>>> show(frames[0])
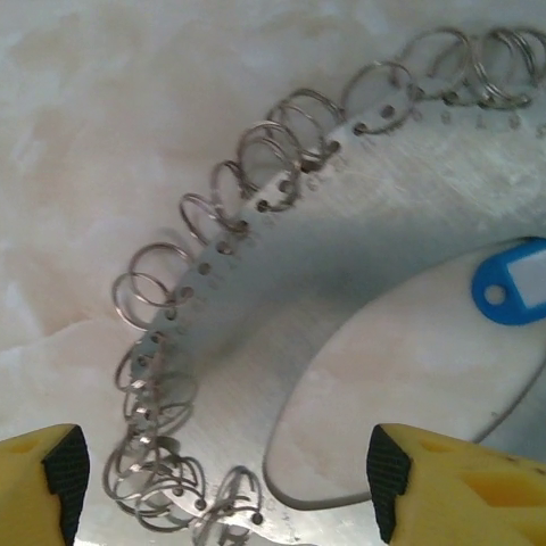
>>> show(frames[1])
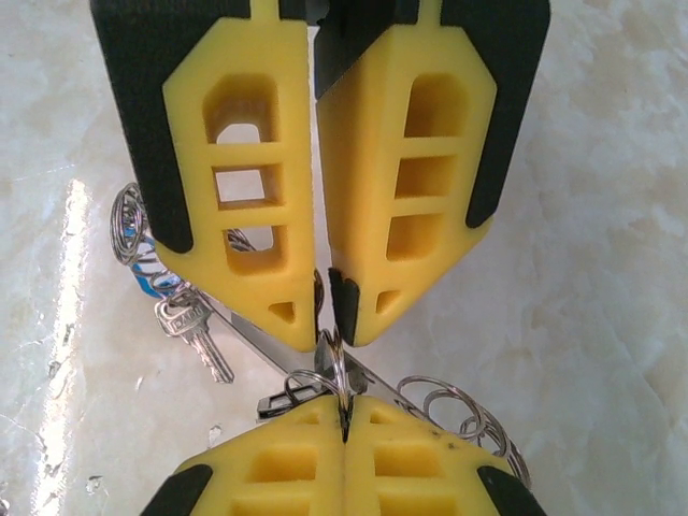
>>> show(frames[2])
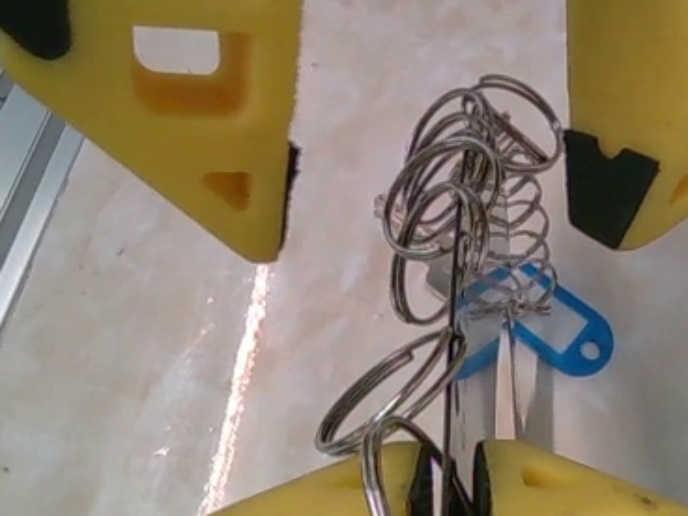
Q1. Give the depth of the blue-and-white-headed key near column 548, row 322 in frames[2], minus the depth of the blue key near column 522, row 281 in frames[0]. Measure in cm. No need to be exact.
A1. 9 centimetres

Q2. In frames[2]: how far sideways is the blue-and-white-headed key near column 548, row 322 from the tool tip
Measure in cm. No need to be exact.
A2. 3 centimetres right

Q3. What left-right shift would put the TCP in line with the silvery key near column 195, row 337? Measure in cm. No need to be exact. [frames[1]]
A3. 7 centimetres left

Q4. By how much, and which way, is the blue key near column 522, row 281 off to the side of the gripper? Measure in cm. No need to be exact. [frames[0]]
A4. 9 centimetres right

